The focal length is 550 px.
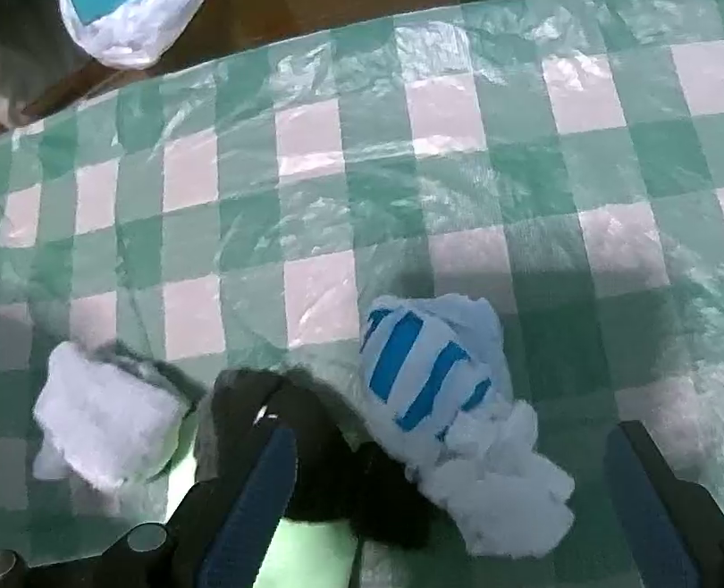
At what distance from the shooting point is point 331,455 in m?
0.169

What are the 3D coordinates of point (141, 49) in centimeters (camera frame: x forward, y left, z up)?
(41.3, 19.5, 20.4)

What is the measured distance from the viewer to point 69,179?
264 millimetres

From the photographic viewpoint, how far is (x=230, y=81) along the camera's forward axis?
0.244 metres

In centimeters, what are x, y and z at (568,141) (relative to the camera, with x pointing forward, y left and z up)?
(20.6, -8.2, 6.2)

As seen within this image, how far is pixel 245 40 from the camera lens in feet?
1.561

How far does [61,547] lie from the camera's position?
0.210m

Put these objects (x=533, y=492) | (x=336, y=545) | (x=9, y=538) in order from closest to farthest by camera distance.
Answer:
(x=533, y=492), (x=336, y=545), (x=9, y=538)

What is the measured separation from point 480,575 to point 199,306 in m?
0.155

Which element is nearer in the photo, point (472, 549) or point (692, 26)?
point (472, 549)

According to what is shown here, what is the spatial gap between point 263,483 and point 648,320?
0.150m

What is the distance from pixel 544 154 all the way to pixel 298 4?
0.336 meters

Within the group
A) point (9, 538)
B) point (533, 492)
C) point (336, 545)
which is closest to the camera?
point (533, 492)

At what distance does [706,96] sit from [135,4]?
1.407 ft

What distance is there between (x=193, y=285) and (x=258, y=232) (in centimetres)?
3.7

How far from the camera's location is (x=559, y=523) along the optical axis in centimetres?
14.6

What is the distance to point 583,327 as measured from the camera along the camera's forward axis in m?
0.189

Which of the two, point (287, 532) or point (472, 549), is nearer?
point (472, 549)

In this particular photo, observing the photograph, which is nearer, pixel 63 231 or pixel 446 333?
pixel 446 333

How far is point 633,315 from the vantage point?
0.184 m

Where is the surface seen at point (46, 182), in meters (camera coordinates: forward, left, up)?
(0.268, 0.179, 0.060)

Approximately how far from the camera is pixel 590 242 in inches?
7.69

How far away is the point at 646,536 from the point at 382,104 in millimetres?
197
